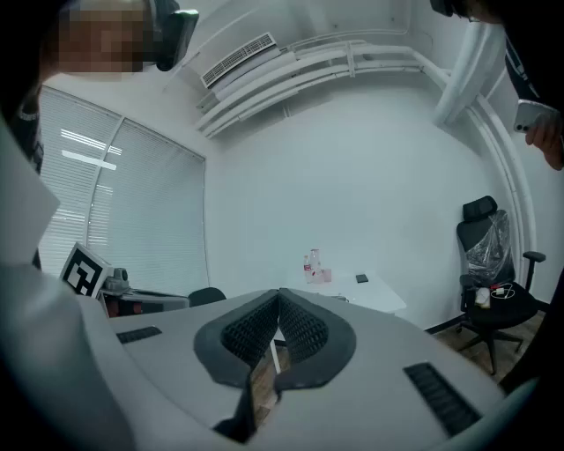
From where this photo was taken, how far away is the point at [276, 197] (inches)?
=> Approximately 52.2 in.
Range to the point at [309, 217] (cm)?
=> It's roughly 117.9 cm from the lens.
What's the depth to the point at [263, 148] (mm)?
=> Depth: 1460 mm.
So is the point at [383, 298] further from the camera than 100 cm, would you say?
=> Nope.
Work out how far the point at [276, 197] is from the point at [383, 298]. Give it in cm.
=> roughly 117.0 cm
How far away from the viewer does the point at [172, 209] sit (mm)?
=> Depth: 1081 mm.
